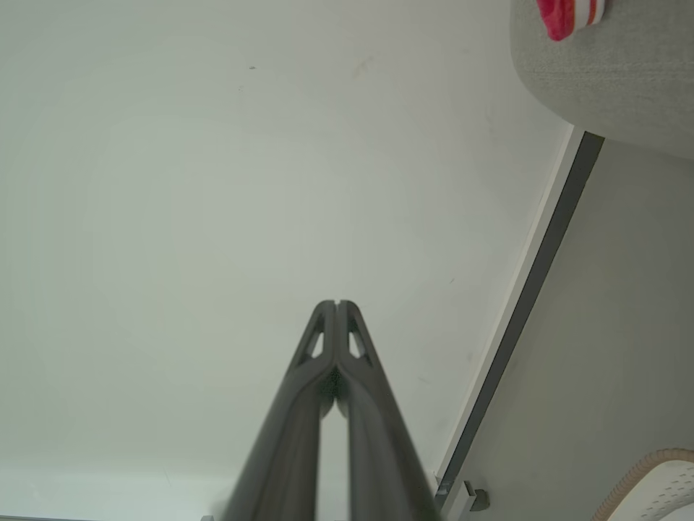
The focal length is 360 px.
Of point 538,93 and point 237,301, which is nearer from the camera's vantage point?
point 538,93

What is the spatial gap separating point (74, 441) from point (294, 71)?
94.4 cm

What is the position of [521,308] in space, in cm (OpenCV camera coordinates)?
(35.3, 9.8, 71.3)

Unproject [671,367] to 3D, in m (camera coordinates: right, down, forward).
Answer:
(0.415, 0.137, 0.439)

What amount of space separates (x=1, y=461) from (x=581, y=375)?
4.263 feet

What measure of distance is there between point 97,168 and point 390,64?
18.57 inches

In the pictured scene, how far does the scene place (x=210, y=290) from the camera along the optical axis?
0.645m

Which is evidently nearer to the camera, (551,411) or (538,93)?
(538,93)

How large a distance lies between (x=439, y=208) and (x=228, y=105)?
37.7 centimetres

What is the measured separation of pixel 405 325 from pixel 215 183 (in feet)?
1.471

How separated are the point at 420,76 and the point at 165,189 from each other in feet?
1.414

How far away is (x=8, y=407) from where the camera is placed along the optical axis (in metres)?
0.727

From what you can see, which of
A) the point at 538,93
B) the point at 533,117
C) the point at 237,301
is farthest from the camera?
the point at 237,301

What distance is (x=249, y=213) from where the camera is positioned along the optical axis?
0.585 meters

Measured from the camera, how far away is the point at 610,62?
0.667 feet

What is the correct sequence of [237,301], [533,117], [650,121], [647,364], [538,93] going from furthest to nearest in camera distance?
[237,301] > [533,117] > [647,364] > [538,93] > [650,121]

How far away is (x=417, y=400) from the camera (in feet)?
2.699

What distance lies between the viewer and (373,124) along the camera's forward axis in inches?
21.22

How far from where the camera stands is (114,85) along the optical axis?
0.480m

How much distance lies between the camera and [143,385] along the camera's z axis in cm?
73.2

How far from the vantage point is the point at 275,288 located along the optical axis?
0.654m

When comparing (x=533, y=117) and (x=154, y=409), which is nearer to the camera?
(x=533, y=117)

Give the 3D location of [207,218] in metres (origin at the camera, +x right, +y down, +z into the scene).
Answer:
(-0.234, -0.070, 0.582)
